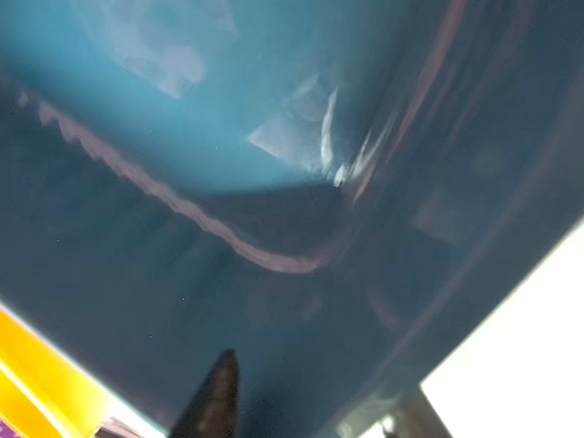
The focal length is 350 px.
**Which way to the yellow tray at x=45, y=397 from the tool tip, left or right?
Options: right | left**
left

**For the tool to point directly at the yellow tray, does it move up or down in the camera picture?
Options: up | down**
down

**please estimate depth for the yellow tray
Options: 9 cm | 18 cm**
18 cm

